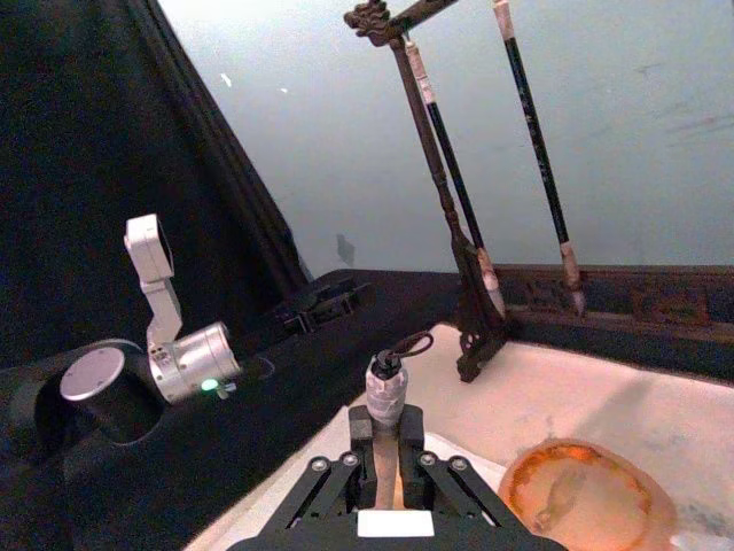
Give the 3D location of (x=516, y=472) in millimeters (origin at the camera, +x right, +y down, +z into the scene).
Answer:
(110, 142, 325)

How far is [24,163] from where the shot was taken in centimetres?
79.2

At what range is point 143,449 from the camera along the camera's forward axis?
63.0cm

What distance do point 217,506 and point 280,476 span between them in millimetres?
71

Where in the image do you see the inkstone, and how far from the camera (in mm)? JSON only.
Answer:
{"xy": [585, 499], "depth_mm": 291}

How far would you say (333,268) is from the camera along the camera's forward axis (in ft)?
3.362

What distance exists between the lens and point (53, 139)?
82.0cm

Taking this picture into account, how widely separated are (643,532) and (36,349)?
915 mm

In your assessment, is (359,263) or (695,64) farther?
(359,263)

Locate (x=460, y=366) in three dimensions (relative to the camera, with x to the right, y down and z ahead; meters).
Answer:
(0.100, 0.094, 0.470)

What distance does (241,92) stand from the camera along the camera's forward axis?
0.904 m

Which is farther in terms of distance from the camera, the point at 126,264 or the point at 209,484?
the point at 126,264

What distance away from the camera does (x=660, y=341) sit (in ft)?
1.321

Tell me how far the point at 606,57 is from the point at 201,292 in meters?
0.844

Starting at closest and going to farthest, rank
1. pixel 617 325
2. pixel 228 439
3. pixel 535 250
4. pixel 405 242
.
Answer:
pixel 617 325 → pixel 228 439 → pixel 535 250 → pixel 405 242

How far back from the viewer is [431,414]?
44.7 centimetres

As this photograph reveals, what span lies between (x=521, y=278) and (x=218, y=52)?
0.777 meters

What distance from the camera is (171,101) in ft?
3.136
